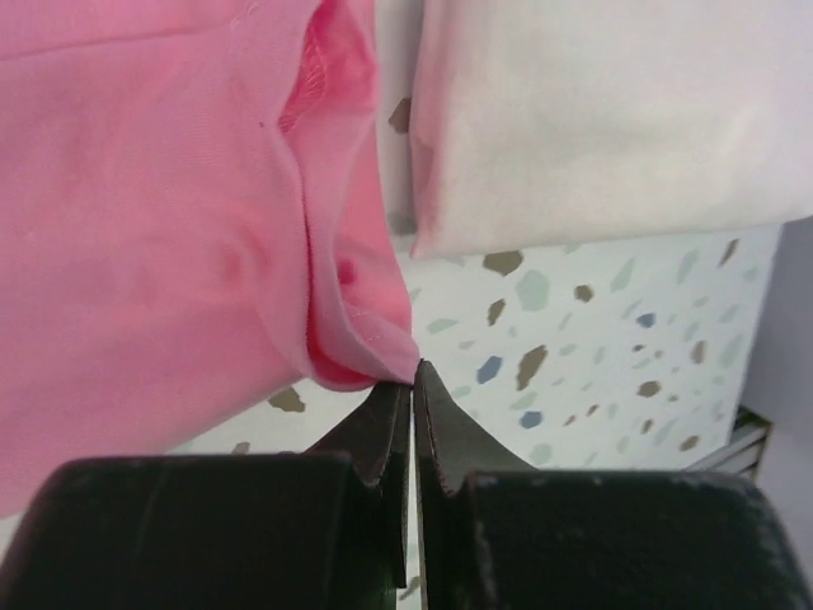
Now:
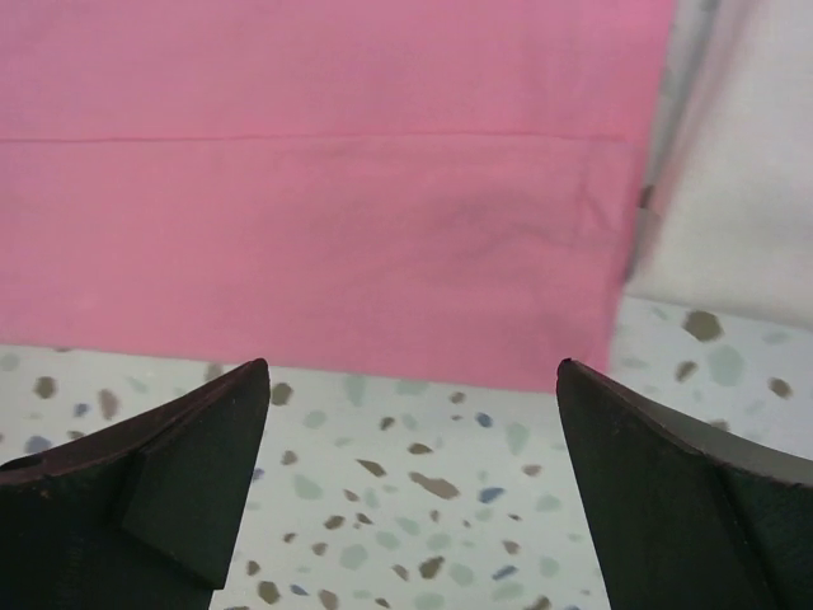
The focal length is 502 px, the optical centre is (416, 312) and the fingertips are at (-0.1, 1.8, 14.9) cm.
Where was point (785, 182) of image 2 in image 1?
[583, 75]
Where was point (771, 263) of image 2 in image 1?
[578, 181]
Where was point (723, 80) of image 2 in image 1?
out of view
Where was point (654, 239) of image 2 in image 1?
[436, 183]
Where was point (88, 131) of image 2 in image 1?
out of view
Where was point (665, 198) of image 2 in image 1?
[436, 122]
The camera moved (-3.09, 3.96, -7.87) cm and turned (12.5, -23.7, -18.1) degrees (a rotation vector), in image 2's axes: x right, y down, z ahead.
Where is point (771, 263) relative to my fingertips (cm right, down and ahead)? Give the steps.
Same point in image 1: (578, 181)
Lens distortion: small
With the camera's turn undone = (578, 181) rotated by (-12.5, 23.7, 18.1) degrees = (877, 382)
Shift in y = 382 - 263 = 119 px
Pixels from centre = 382 - 312 = 70 px
Depth = (focal length · move down - pixels from centre · move ahead) / shift = (502 · 3.96 - 70 · (-7.87)) / 119 = (1987.92 - (-550.9)) / 119 = 2538.82 / 119 = 21.3 cm
Right of the camera ≈ 15.3 cm
Down from the camera ≈ -2.1 cm
From the fingertips = (right, down, depth) - fingertips = (15.3, -2.1, 21.3) - (-0.1, 1.8, 14.9) = (15.4, -3.9, 6.4) cm
Would closing now pinch that exact spot? no
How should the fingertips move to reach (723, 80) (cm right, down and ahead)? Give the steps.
Same point in image 1: out of view, so can't triangulate
Depth ≈ 19.5 cm
Right of the camera ≈ 12.1 cm
Down from the camera ≈ -9.2 cm
From the fingertips = (right, down, depth) - fingertips = (12.1, -9.2, 19.5) - (-0.1, 1.8, 14.9) = (12.2, -11.0, 4.6) cm
Would closing now pinch that exact spot? no
